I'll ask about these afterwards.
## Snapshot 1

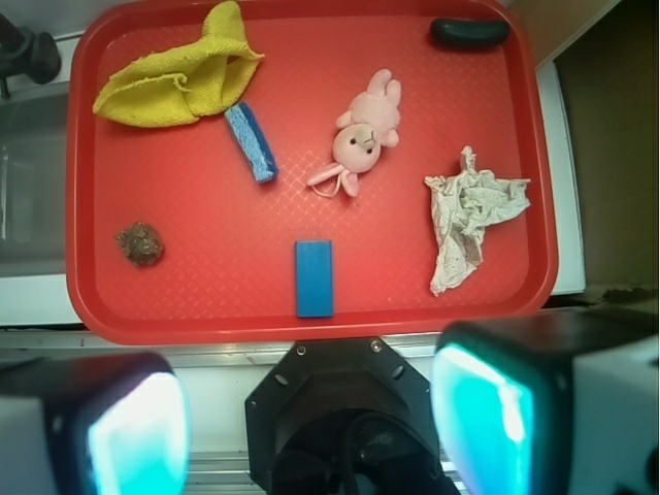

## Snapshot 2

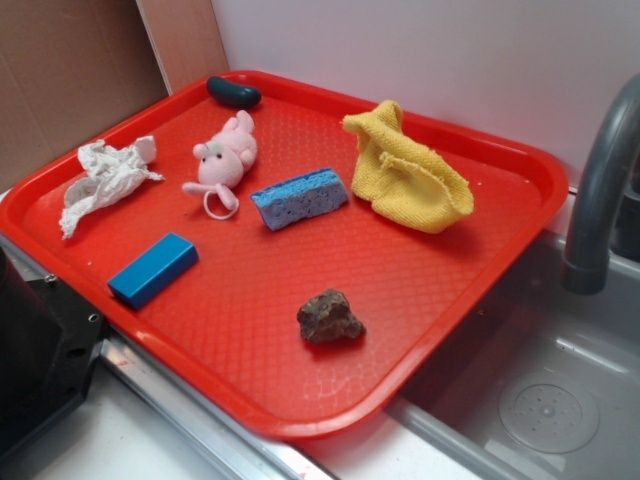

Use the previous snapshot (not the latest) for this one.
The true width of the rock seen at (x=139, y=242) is 1.3 in.
